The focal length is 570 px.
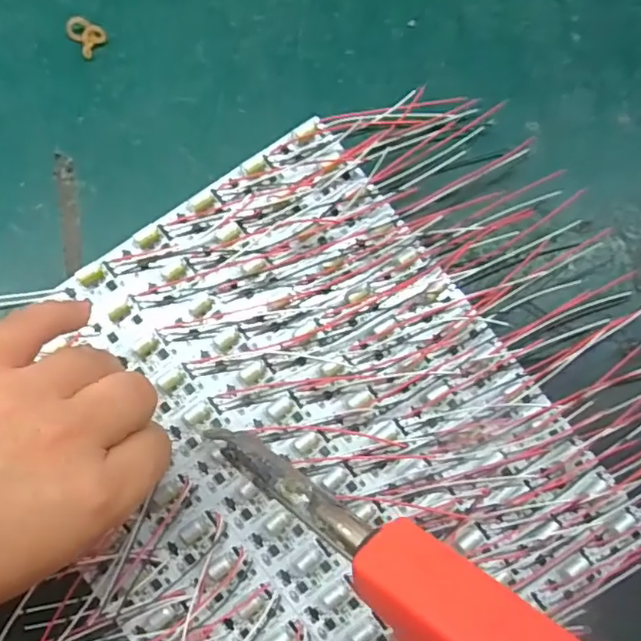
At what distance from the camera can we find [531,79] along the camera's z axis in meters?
0.38

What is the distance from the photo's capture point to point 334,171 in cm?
33.1

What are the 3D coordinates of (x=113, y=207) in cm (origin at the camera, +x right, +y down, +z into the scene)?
(-11.1, -5.8, 30.8)

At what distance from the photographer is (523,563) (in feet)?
0.92

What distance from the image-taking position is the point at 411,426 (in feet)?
0.97

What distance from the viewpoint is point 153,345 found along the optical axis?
284 mm

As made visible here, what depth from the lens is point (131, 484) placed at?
0.20 m

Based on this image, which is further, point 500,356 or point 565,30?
point 565,30

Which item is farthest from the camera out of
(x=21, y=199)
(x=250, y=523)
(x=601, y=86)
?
(x=601, y=86)

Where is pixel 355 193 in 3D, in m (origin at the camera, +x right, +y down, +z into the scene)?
(0.018, -0.067, 0.329)

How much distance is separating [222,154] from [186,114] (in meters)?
0.03

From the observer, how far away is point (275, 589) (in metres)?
0.26

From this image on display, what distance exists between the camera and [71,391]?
20.2 centimetres

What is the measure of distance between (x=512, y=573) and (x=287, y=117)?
0.28 m

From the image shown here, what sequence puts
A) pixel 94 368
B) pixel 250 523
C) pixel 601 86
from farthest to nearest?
pixel 601 86
pixel 250 523
pixel 94 368

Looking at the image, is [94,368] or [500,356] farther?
[500,356]

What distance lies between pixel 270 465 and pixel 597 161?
0.888ft

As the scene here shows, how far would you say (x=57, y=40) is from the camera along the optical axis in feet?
1.09

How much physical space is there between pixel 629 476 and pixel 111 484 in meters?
0.26

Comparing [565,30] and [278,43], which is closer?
[278,43]

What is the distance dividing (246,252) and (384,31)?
164 mm

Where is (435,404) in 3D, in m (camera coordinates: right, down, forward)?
(0.060, 0.046, 0.299)

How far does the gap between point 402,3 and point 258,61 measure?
0.10 meters
